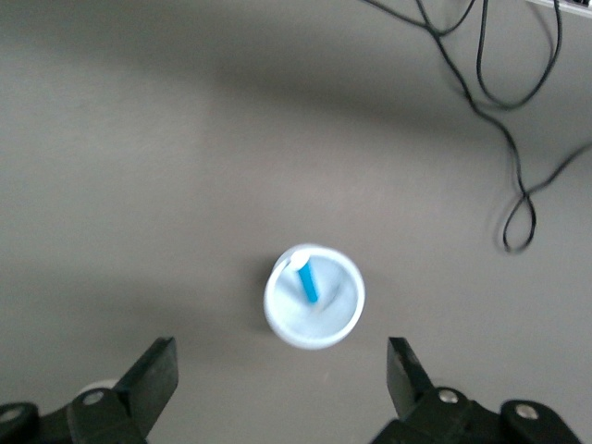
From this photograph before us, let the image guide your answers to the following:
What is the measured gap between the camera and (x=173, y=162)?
0.406m

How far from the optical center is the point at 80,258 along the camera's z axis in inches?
15.74

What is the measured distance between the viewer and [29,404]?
0.103 m

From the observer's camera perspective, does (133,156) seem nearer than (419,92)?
Yes

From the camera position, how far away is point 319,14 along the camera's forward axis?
417mm

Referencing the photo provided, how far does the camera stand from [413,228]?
431 mm

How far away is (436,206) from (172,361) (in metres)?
0.368

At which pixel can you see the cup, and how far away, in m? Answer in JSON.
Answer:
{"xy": [314, 295], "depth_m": 0.401}

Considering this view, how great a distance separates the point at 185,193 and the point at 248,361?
0.208 m

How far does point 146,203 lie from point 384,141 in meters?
0.285

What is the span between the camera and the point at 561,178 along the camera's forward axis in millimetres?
445

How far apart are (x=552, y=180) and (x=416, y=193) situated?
0.583ft

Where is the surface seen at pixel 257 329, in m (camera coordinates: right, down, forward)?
(-0.048, 0.124, 0.418)

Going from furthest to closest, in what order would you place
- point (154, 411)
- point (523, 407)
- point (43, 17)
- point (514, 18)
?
point (514, 18) → point (43, 17) → point (154, 411) → point (523, 407)

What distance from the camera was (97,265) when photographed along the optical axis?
1.317 ft

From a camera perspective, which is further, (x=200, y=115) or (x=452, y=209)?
(x=452, y=209)

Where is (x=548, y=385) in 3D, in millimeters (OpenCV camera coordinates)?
(319, 206, 451)

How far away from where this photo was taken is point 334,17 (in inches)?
16.47
